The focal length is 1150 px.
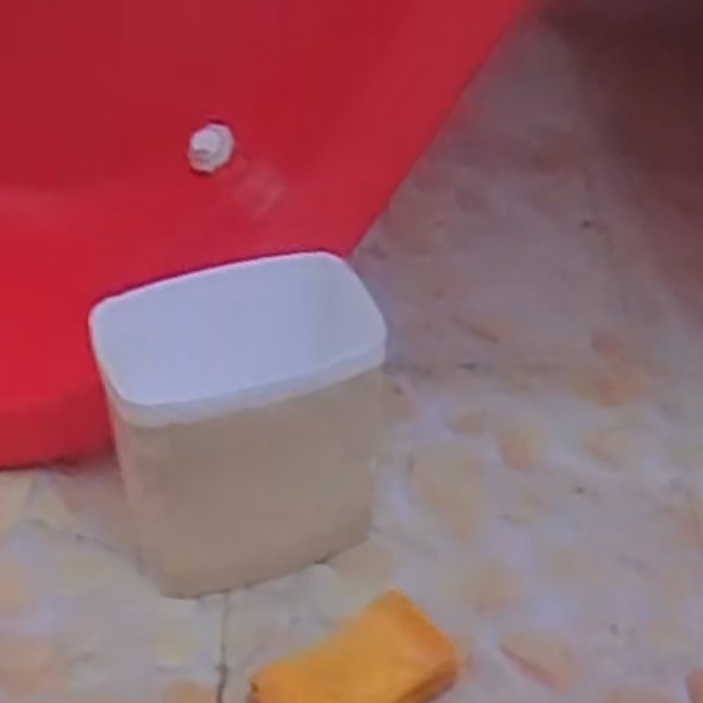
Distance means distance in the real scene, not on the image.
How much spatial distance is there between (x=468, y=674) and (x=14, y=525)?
0.29 metres

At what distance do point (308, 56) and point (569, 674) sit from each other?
1.383 feet

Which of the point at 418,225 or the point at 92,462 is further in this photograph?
the point at 418,225

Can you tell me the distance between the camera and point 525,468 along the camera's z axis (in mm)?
749

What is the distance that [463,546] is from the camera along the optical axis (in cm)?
70.1

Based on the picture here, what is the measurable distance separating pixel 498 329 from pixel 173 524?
1.101ft

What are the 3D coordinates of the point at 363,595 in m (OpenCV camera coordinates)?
(0.007, 0.146, 0.679)

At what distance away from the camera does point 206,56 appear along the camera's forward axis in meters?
0.77

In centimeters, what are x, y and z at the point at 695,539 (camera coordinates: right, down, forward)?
(21.7, 11.9, 71.9)

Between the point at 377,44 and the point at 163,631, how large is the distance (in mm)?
392

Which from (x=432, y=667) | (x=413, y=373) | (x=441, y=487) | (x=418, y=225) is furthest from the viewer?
(x=418, y=225)

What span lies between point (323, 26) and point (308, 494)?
0.934 ft

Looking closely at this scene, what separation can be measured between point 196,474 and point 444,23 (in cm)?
34.1

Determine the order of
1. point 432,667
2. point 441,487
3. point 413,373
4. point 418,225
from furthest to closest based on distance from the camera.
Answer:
point 418,225 → point 413,373 → point 441,487 → point 432,667

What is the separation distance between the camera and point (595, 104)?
109.6cm

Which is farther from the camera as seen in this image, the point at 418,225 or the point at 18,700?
the point at 418,225

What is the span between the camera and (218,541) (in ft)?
2.11

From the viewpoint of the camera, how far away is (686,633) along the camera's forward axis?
25.69 inches

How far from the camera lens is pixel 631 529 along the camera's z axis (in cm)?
72.2

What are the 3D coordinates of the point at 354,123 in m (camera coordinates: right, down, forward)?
(0.003, -0.173, 0.885)

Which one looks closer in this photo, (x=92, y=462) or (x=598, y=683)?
(x=598, y=683)

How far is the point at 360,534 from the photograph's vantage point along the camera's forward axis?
69.0 cm

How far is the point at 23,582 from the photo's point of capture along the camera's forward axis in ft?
2.23
